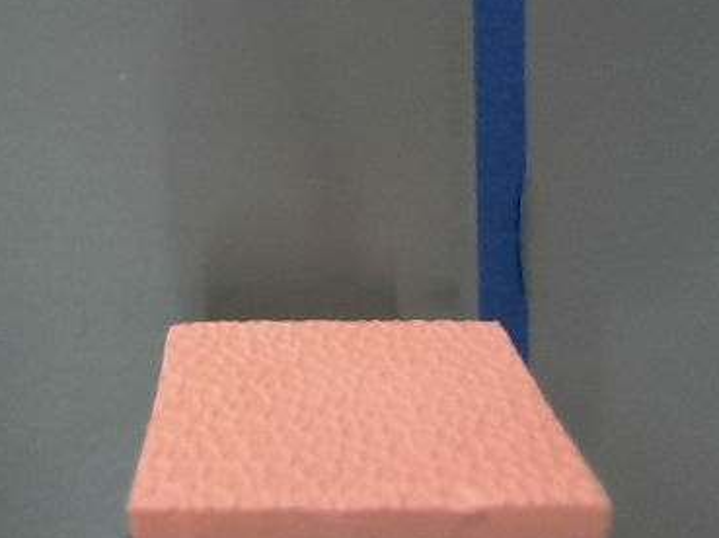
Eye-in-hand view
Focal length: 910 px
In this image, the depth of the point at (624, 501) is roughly 7.8 inches.
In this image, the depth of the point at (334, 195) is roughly 7.0 inches.
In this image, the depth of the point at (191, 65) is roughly 6.7 inches.
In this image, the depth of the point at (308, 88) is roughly 6.8 inches.
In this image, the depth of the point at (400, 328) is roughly 6.2 inches.
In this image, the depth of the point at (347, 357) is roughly 5.8 inches.
